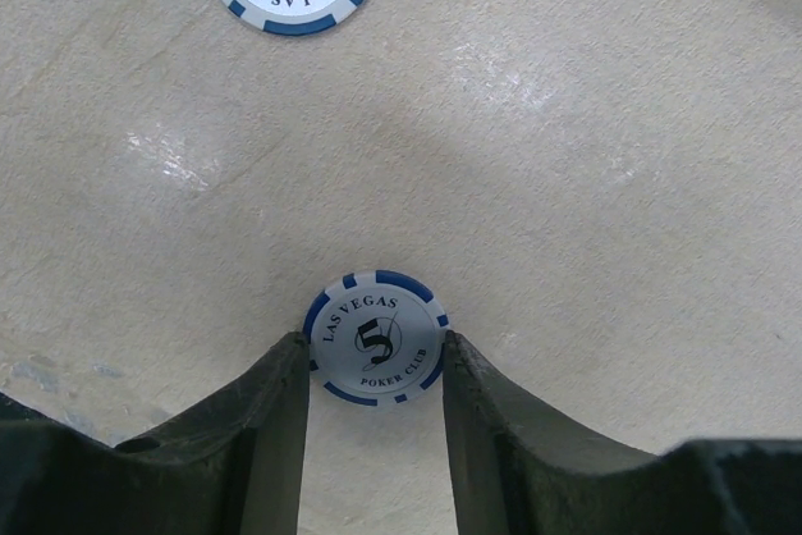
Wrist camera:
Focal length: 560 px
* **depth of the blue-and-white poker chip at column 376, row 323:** 14.6 cm
